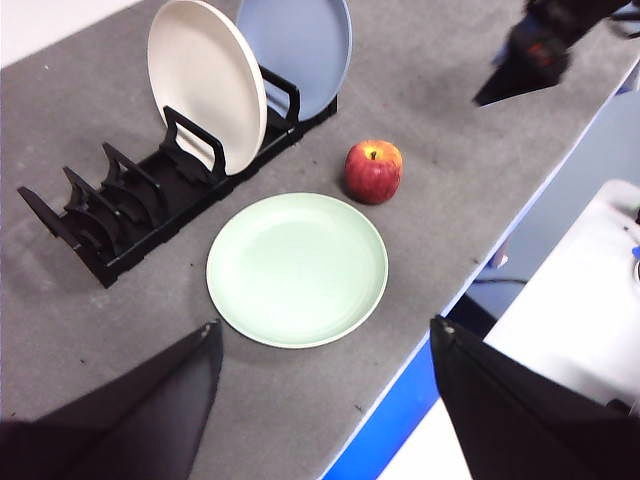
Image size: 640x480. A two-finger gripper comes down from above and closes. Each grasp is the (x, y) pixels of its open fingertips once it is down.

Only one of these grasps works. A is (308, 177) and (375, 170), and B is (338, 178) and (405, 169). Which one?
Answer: B

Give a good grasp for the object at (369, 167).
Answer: [[336, 170], [408, 177]]

